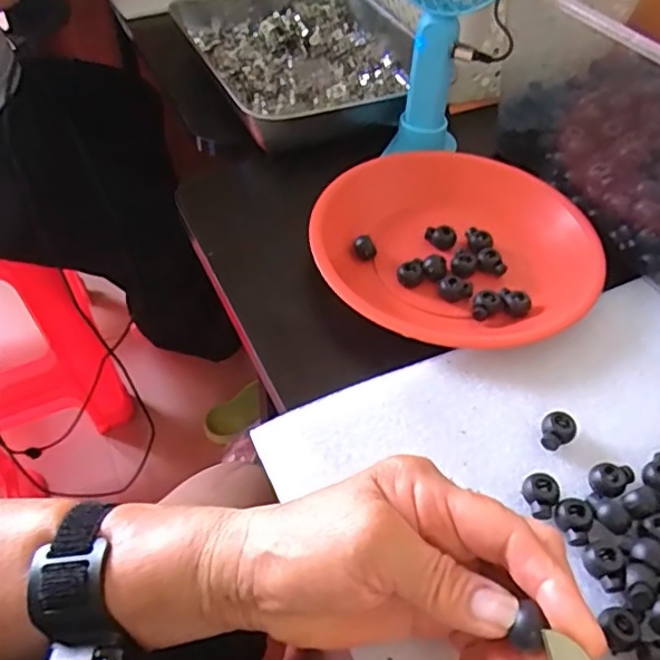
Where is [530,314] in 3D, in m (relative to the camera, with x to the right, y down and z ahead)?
(0.131, -0.010, 0.416)

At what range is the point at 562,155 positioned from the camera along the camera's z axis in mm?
475

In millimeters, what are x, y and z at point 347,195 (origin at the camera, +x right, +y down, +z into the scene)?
(13, -100, 472)

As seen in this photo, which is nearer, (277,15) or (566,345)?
(566,345)

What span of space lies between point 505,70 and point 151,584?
1.719ft

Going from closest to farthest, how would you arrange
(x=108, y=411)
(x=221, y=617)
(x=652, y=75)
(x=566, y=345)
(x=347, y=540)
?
(x=347, y=540)
(x=221, y=617)
(x=566, y=345)
(x=652, y=75)
(x=108, y=411)

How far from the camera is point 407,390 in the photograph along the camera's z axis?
36.6 cm

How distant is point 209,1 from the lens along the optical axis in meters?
0.645

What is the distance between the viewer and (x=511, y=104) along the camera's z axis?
537mm

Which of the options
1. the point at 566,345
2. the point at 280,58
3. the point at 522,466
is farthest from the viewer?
the point at 280,58

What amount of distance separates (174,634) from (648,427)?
272 mm

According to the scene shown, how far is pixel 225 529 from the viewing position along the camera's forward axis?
27.6cm

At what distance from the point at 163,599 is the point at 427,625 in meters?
0.114

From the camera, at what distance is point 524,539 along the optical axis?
242mm

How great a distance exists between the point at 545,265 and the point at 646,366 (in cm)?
9.3

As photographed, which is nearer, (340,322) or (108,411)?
(340,322)

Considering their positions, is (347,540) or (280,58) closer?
(347,540)

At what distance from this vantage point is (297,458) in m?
0.338

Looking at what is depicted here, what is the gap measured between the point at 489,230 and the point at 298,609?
0.995 feet

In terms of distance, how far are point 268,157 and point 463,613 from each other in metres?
0.403

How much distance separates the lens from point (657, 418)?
1.182 ft

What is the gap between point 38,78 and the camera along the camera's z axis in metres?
0.868

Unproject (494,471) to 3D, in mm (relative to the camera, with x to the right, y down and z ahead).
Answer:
(87, 75, 336)
